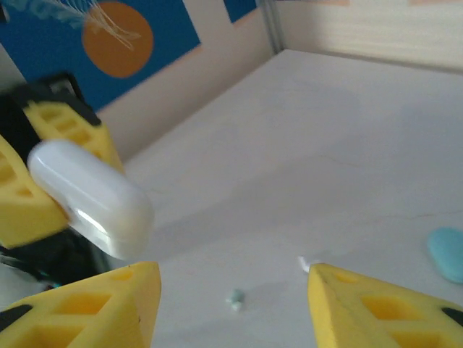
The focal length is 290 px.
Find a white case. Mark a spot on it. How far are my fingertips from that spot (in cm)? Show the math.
Where the fingertips would meet: pixel (234, 275), depth ≈ 9.4 cm
White case: pixel (90, 196), depth ≈ 10.7 cm
Ahead = object depth − fingertip depth = 10.7 − 9.4 = 1.3 cm
Right of the fingertips ≈ -5.4 cm
Down from the fingertips ≈ -2.5 cm
Distance = √(ahead² + right² + down²) = √(1.3² + (-5.4)² + (-2.5)²) = 6.1 cm
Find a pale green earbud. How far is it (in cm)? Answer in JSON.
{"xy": [235, 297], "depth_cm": 37.8}
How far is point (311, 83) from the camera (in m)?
0.676
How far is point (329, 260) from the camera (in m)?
0.373
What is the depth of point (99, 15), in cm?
61.9
